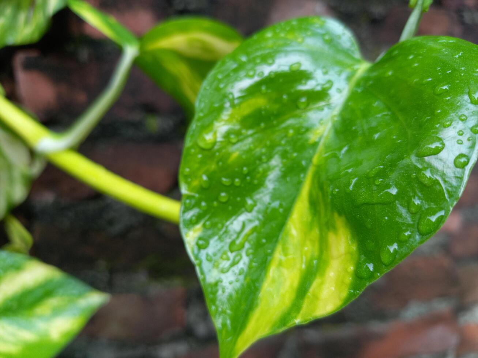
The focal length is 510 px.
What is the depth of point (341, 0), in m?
0.26
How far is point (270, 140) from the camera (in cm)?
14.5
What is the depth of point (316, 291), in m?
0.13
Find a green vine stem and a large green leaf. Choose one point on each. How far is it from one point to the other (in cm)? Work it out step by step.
Green vine stem: pixel (93, 110), depth ≈ 18.7 cm
Large green leaf: pixel (185, 54), depth ≈ 20.7 cm
Difference across the image ≈ 4.1 cm
Depth difference = 20.7 - 18.7 = 2.0 cm
Distance = √(difference across the image² + depth difference²) = √(4.1² + 2.0²) = 4.6 cm
